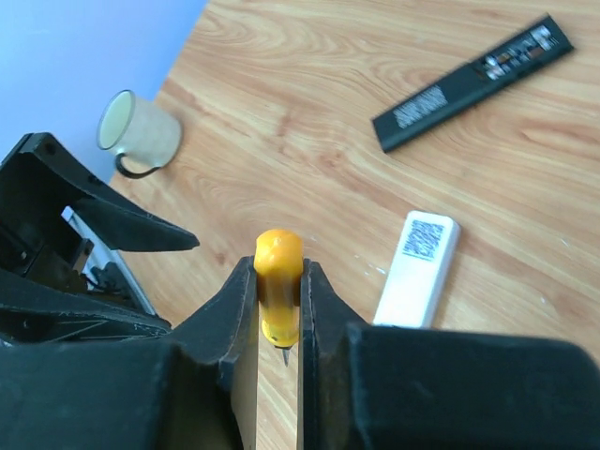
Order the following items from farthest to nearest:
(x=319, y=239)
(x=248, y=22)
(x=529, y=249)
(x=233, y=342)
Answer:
(x=248, y=22)
(x=319, y=239)
(x=529, y=249)
(x=233, y=342)

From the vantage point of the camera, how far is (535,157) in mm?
293

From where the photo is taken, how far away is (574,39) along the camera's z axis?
29.9 centimetres

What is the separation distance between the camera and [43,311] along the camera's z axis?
20.5 cm

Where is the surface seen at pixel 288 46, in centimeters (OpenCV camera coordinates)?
(-1.5, -22.0, 49.3)

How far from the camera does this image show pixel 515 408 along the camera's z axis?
3.2 centimetres

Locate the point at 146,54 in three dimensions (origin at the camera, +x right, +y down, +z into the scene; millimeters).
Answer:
(-264, -292, 672)

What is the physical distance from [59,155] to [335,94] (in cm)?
27.6

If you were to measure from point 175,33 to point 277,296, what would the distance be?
687mm

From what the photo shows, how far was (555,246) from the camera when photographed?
0.271 m

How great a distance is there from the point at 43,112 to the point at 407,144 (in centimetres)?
58.1

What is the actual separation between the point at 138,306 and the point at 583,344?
46.9 centimetres

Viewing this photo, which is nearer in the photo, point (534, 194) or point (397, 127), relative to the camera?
point (534, 194)

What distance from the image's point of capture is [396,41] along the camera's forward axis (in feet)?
1.296

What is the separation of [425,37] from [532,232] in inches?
8.09

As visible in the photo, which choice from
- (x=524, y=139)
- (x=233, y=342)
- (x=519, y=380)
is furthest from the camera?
(x=524, y=139)

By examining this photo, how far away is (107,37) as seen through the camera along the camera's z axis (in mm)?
622

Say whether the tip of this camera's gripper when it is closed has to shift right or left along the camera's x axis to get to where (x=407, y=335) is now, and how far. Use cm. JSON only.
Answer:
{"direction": "right", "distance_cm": 2.4}

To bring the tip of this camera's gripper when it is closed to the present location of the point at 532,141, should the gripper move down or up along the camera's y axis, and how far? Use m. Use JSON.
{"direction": "up", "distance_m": 0.077}

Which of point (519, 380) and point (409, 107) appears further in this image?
point (409, 107)

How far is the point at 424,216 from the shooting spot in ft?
1.011

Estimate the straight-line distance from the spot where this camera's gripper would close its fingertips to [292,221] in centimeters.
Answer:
26.3

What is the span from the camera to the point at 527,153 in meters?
0.297

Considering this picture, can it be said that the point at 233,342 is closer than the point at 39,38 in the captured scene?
Yes

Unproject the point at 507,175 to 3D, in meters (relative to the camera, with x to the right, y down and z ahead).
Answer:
(0.151, -0.036, 0.301)

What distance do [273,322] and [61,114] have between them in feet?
2.162

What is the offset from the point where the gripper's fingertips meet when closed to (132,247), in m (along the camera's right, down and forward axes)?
(-0.109, 0.000, 0.140)
